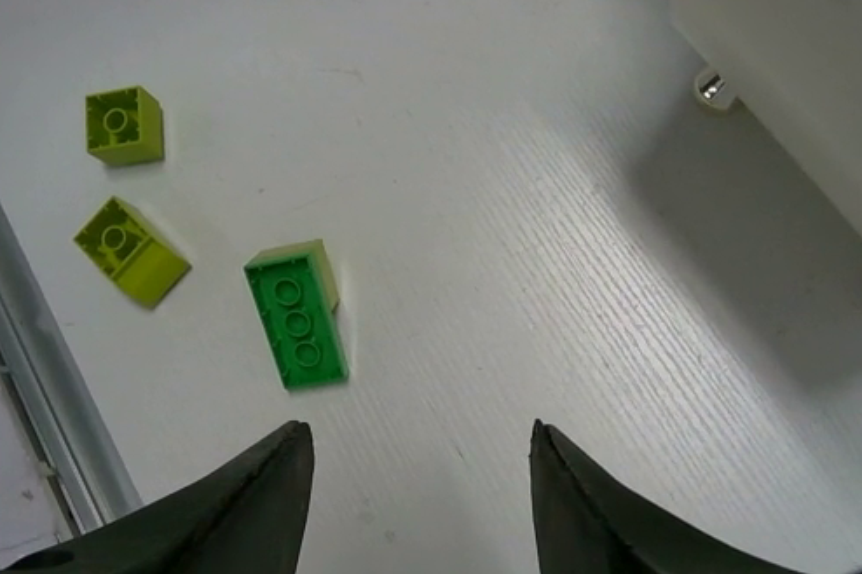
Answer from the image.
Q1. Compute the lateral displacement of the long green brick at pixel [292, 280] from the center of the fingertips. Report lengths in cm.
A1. Left 6.6 cm.

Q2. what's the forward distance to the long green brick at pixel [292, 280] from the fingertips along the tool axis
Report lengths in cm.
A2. Approx. 14.5 cm.

